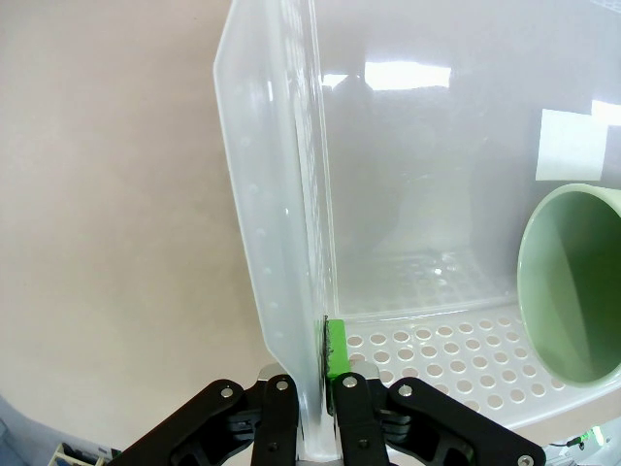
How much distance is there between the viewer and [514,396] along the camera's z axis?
0.146m

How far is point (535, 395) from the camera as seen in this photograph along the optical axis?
143 millimetres

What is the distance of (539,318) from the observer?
0.170 m

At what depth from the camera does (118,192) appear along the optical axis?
167mm

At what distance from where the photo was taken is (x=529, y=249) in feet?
0.577

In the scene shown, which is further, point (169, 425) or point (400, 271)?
point (400, 271)

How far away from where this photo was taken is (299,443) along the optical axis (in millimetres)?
83

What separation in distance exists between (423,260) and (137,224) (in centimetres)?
16.3

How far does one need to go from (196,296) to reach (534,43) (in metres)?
0.240

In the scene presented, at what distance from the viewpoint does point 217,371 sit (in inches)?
8.64

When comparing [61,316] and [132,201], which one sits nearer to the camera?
[132,201]

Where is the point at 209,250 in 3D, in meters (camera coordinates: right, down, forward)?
(-0.053, 0.007, 0.179)

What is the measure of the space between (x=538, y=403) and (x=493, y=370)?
0.033 m

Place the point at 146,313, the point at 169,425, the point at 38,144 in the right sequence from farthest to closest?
1. the point at 146,313
2. the point at 38,144
3. the point at 169,425

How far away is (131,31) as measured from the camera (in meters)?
0.130

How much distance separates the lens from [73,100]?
145 mm

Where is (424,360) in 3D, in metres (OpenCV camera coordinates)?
(0.063, 0.067, 0.178)

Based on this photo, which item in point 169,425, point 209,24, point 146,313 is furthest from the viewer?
point 146,313

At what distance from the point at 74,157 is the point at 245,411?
159 mm

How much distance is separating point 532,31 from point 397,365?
0.199 meters

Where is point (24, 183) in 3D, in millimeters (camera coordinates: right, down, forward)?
(-179, -34, 166)

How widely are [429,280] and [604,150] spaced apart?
0.488ft

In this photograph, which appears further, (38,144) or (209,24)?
(38,144)
